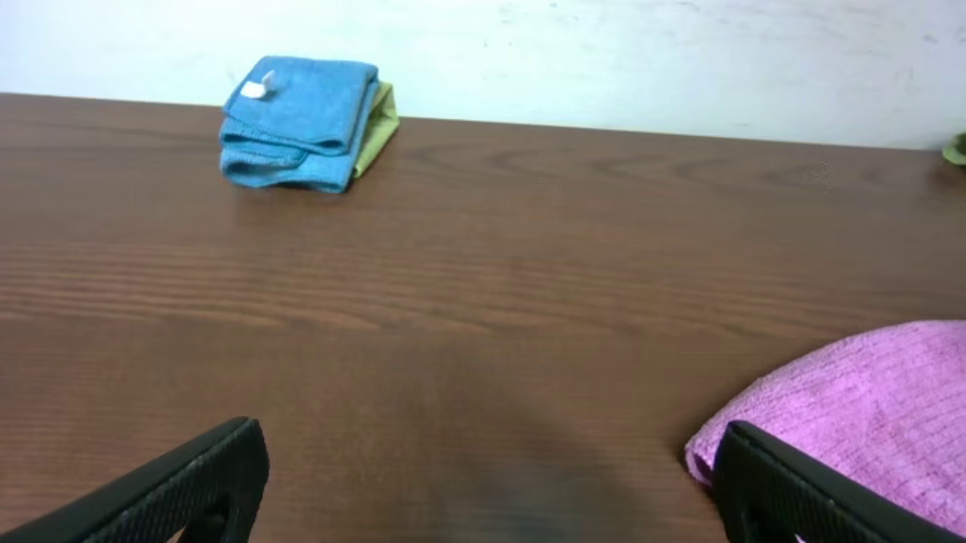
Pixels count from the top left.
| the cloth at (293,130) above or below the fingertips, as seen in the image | above |
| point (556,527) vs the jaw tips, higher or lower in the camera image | lower |
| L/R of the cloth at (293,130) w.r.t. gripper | left |
